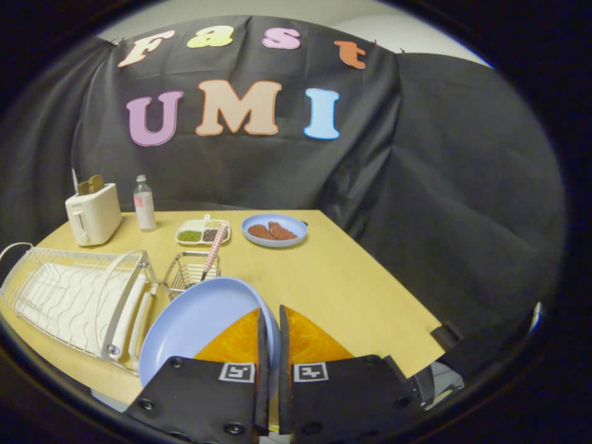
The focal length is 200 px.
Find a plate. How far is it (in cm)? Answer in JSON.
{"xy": [289, 222], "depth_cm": 68.5}
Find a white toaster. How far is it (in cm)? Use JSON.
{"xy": [103, 216], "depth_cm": 46.8}
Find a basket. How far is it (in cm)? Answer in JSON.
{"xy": [185, 270], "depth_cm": 43.4}
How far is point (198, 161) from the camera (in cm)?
80.9
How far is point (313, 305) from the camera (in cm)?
36.6
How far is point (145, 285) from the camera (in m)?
0.355
